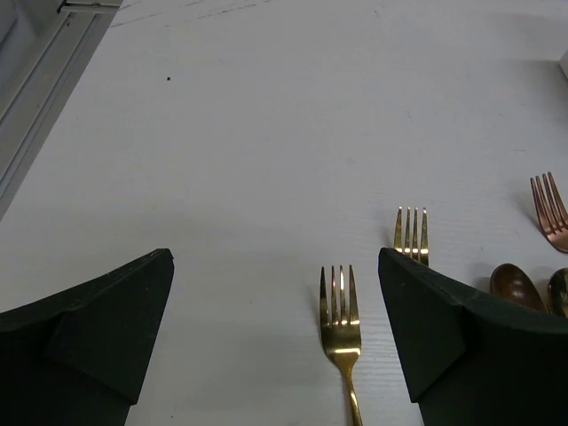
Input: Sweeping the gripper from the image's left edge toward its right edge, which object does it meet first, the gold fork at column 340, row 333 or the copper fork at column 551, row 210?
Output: The gold fork
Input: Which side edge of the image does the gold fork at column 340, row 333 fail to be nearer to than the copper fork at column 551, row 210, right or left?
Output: Right
